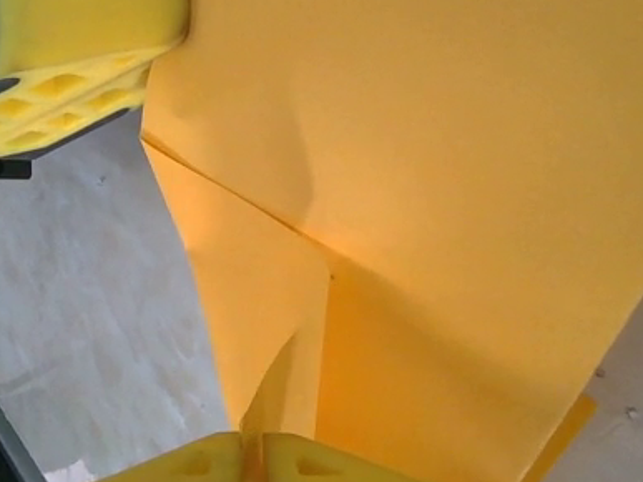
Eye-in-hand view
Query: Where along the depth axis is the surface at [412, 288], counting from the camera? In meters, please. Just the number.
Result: 0.117
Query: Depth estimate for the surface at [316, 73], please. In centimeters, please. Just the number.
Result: 12.7
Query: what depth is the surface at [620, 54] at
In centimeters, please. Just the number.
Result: 9.5
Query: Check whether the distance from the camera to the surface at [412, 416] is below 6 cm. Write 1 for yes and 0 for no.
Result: 0
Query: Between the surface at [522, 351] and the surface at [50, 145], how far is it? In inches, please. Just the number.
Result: 4.8
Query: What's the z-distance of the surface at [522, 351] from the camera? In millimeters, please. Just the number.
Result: 108
